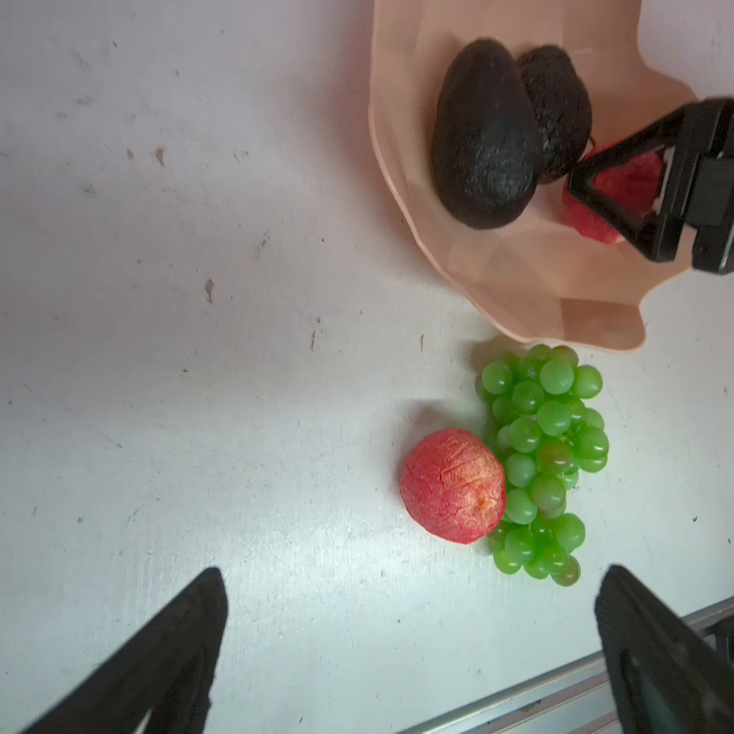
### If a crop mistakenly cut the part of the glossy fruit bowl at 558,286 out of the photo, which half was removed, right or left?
right

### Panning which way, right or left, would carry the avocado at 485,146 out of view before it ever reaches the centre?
left

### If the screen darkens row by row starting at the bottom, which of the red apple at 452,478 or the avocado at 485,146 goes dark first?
the red apple

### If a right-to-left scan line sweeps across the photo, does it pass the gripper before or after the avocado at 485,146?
after

